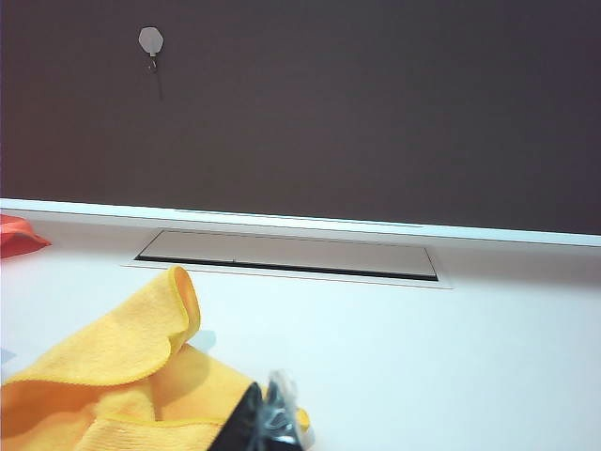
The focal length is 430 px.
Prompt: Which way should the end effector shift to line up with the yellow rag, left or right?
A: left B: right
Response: A

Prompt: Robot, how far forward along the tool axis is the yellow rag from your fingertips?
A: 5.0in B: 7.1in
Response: A

